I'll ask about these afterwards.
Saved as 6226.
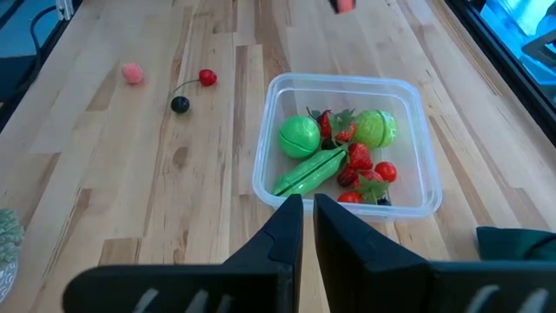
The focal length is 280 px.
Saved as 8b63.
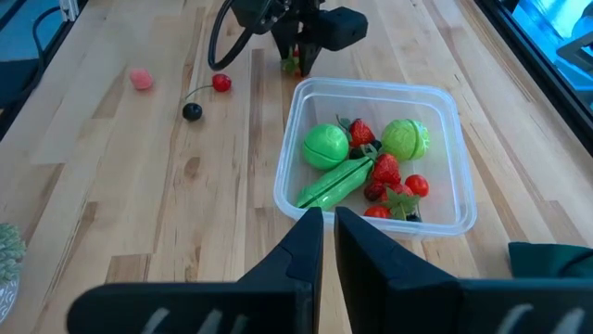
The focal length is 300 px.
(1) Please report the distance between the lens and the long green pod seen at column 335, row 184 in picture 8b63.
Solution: roughly 33.7 cm
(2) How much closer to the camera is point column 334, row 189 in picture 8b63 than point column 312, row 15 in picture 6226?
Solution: 25.9 cm
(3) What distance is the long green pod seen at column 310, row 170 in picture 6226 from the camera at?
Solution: roughly 33.8 cm
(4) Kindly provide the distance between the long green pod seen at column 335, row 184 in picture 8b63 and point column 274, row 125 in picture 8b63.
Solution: roughly 14.5 cm
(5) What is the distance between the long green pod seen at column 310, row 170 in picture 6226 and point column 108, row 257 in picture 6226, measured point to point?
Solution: roughly 25.1 cm
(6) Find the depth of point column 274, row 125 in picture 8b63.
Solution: roughly 43.1 cm
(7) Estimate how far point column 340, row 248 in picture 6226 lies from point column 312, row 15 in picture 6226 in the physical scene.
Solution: roughly 61.8 cm
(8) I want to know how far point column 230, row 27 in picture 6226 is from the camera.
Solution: roughly 57.2 cm
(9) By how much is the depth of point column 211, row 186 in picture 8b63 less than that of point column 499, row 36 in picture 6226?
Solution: 13.9 cm
